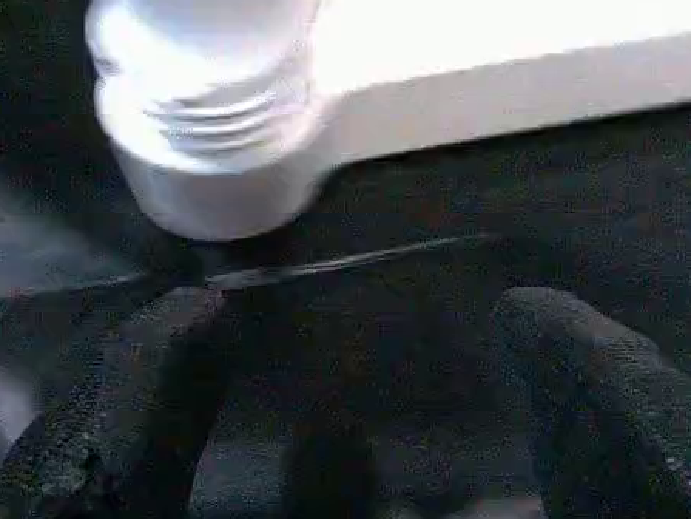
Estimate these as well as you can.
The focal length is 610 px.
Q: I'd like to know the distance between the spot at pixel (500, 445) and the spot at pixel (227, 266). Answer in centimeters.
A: It's about 9.9cm.
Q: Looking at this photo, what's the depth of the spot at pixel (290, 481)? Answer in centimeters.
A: I'd say 16.7cm.
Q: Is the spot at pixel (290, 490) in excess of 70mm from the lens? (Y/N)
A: Y
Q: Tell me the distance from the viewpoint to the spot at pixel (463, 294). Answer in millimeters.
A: I'd estimate 195mm.
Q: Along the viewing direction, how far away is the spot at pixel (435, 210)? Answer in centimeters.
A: The camera is 20.8cm from the spot at pixel (435, 210).
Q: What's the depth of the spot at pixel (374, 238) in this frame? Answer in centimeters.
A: Looks like 20.2cm.
